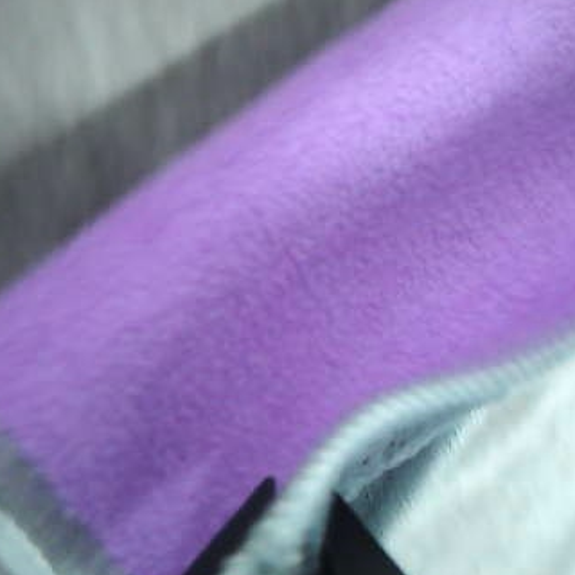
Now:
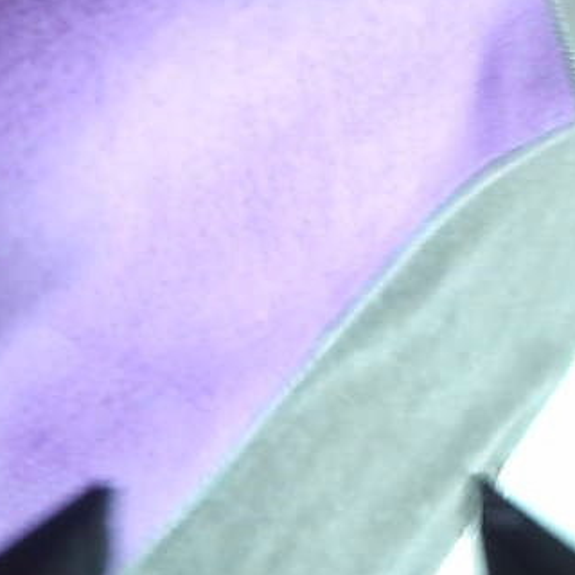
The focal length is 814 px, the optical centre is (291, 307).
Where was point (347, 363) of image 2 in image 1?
[455, 483]
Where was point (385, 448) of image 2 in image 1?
[493, 563]
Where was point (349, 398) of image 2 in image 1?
[458, 516]
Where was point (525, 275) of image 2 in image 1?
out of view
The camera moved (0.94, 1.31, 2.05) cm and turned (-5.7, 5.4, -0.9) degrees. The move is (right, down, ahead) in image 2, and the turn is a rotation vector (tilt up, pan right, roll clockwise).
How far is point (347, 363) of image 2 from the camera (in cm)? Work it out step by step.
Same point in image 1: (455, 483)
Lens distortion: small
With the camera's turn undone = (455, 483) rotated by (5.7, -5.4, 0.9) degrees = (372, 400)
Shift in y = 400 - 363 = 37 px
Pixels from centre = 400 - 307 = 93 px
Depth = (focal length · move down - pixels from centre · move ahead) / shift = (814 · 1.31 - 93 · 2.05) / 37 = (1066.34 - 190.65) / 37 = 875.69 / 37 = 23.7 cm
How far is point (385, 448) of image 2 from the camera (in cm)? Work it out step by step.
Same point in image 1: (493, 563)
Lens distortion: small
With the camera's turn undone = (493, 563) rotated by (5.7, -5.4, 0.9) degrees = (406, 475)
Shift in y = 475 - 448 = 27 px
Pixels from centre = 475 - 307 = 168 px
Depth = (focal length · move down - pixels from centre · move ahead) / shift = (814 · 1.31 - 168 · 2.05) / 27 = (1066.34 - 344.4) / 27 = 721.94 / 27 = 26.7 cm
